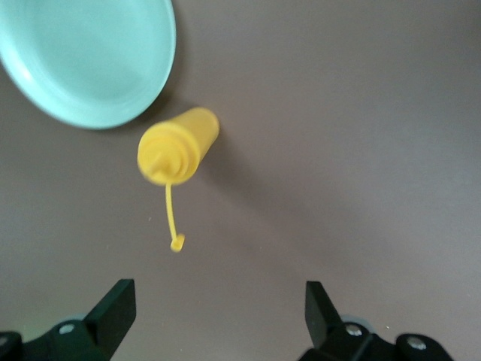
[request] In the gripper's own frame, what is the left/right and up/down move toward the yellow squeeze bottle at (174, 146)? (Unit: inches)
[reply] It's 1.4 in to the left and 3.1 in up.
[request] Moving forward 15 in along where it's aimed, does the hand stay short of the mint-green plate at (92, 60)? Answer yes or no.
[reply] no
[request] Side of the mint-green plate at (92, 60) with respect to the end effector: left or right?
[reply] It's left for the mint-green plate at (92, 60).
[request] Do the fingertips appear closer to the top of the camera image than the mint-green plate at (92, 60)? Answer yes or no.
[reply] No.
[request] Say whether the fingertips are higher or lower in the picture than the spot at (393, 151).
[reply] The fingertips are lower in the picture.
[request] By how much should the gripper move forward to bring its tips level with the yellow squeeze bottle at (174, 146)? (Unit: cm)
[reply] 5.1 cm or so.
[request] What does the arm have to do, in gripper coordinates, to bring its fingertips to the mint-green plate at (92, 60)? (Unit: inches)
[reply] Measured from the fingertips in the gripper's own frame, the mint-green plate at (92, 60) lies 6.2 in to the left, 7.0 in up and 7.4 in forward.
